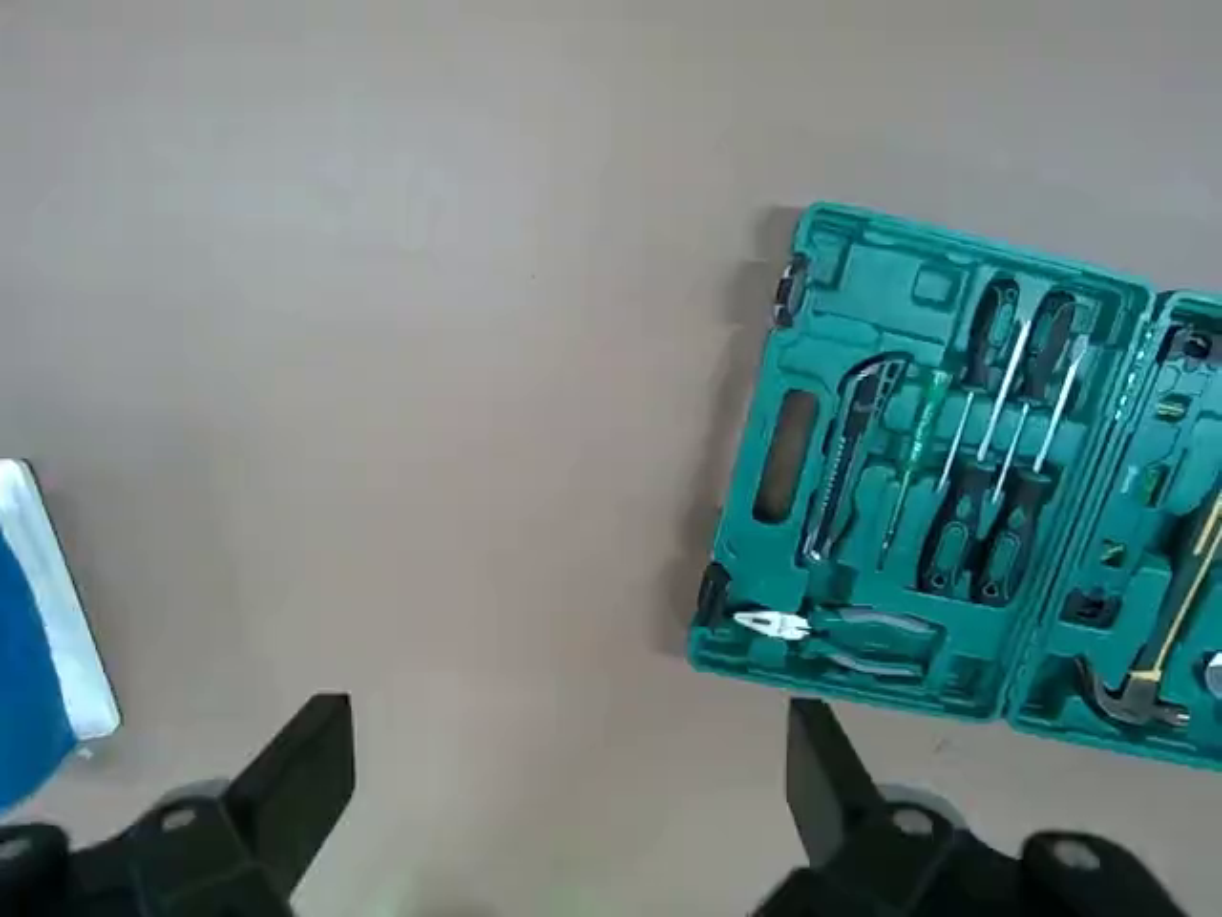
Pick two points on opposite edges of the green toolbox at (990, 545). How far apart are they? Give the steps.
Physical size ≈ 35.5 cm
Opposite edges: (951, 715), (1058, 260)
Size in pixels = √((1058 − 951)² + (715 − 260)²) = 467 px
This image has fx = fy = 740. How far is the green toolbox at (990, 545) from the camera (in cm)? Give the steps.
Depth = focal length × physical size ÷ size in pixels = 740 × 35.5 ÷ 467 = 56.3 cm
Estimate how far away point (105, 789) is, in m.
0.642
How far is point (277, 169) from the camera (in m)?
0.522
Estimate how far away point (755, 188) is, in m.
0.525
